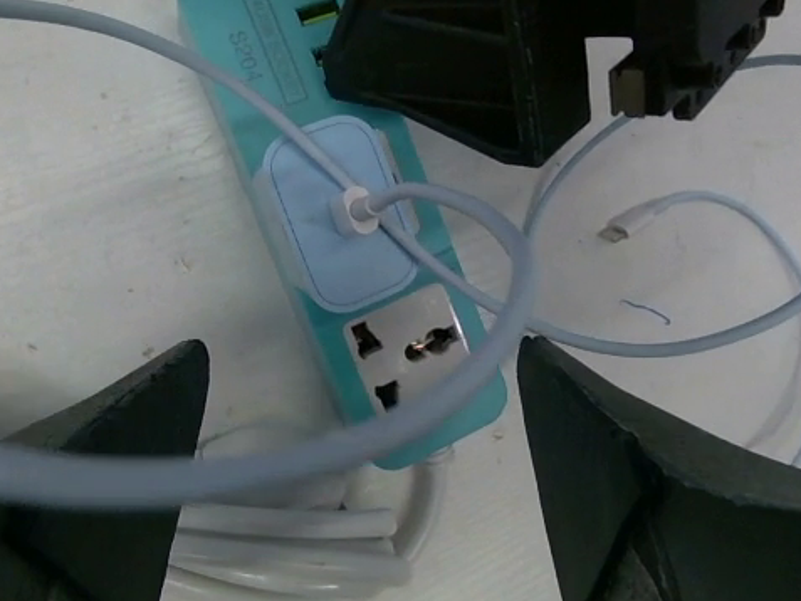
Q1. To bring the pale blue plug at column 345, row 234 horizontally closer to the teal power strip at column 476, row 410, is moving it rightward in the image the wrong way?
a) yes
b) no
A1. b

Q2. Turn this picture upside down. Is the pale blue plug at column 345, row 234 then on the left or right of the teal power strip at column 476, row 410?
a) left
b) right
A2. b

